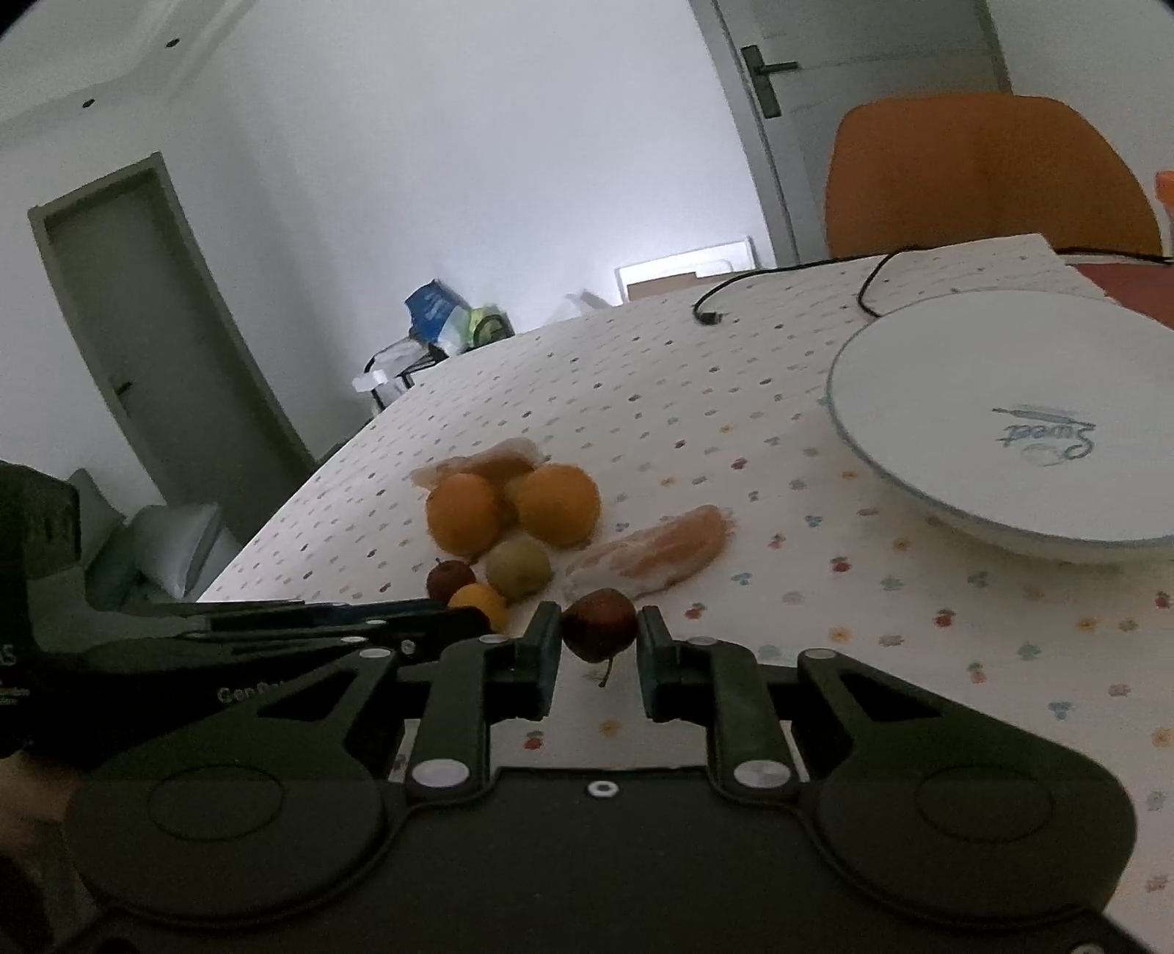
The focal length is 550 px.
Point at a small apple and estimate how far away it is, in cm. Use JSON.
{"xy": [598, 622], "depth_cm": 12.9}
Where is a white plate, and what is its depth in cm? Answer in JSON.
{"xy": [946, 411], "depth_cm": 22.0}
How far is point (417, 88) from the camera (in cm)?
147.2
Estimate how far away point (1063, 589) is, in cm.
13.4
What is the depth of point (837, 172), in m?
0.539
